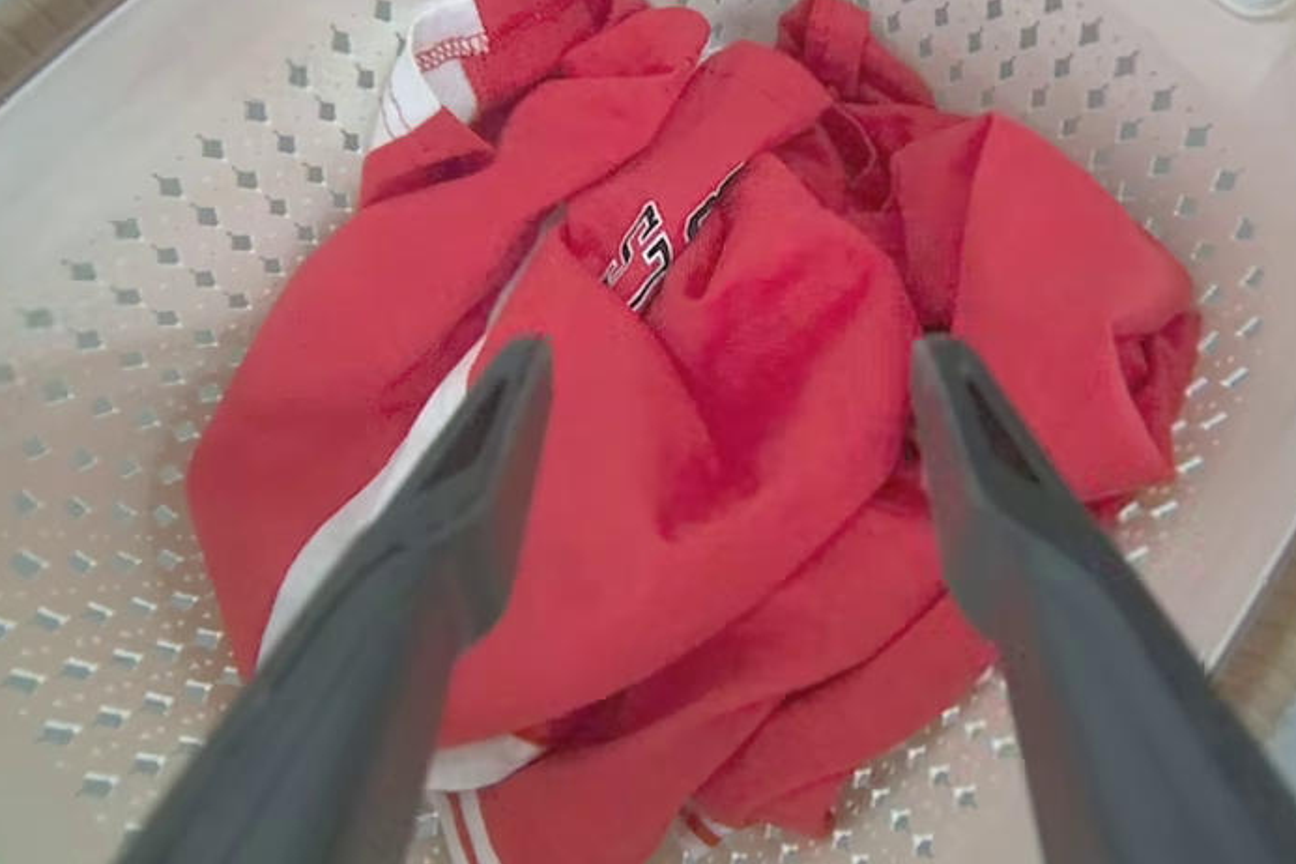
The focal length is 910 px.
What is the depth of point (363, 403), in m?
0.240
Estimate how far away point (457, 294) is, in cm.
24.3
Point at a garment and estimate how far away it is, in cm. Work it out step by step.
Pixel: (730, 214)
Opposite edges: (370, 155), (951, 700)
Size in pixels = √((951 − 370)² + (700 − 155)²) = 797 px
Physical size ≈ 20.0 cm
Depth = focal length × physical size ÷ size in pixels = 910 × 20.0 ÷ 797 = 22.8 cm
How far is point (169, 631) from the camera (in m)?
0.207
